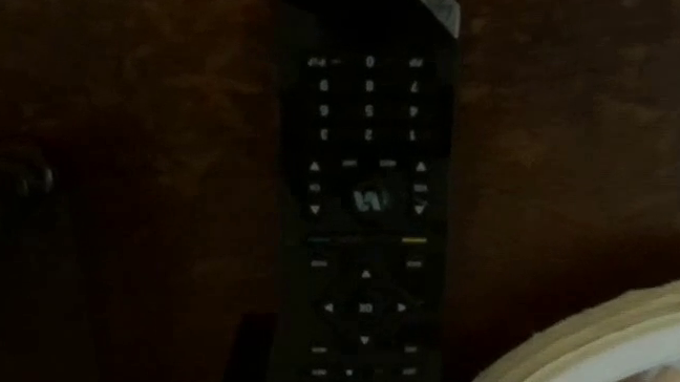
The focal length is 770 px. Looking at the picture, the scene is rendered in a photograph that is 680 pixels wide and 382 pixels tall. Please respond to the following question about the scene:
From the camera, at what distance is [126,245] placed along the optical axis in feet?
0.912

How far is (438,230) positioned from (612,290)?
3.33 inches

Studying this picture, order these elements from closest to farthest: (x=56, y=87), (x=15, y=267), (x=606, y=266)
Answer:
(x=15, y=267), (x=56, y=87), (x=606, y=266)

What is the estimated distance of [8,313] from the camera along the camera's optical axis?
0.204 meters

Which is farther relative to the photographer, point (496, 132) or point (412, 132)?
point (496, 132)

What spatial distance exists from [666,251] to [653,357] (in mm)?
48

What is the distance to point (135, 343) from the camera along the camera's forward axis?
28.8 cm

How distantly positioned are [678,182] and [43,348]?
223 millimetres

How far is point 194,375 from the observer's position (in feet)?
0.960

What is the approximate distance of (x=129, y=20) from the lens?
0.847 feet

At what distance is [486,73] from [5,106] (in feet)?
0.537

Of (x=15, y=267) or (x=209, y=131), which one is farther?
(x=209, y=131)

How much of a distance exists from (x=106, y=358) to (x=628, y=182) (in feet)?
0.669

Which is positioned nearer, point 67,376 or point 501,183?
point 67,376

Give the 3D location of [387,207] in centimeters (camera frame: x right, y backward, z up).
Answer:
(1.5, -24.9, -0.5)

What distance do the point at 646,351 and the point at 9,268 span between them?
20.0 centimetres

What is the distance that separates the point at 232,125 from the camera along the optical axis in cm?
26.8

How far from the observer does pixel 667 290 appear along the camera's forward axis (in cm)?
26.5

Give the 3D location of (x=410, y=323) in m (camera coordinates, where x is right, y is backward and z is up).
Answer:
(0.024, -0.261, -0.046)

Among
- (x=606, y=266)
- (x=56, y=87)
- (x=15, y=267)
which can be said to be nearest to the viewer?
(x=15, y=267)

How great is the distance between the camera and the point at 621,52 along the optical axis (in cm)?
26.5

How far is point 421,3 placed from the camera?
23.3 centimetres

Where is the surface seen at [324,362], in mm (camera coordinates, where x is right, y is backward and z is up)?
(-5, -266, -60)
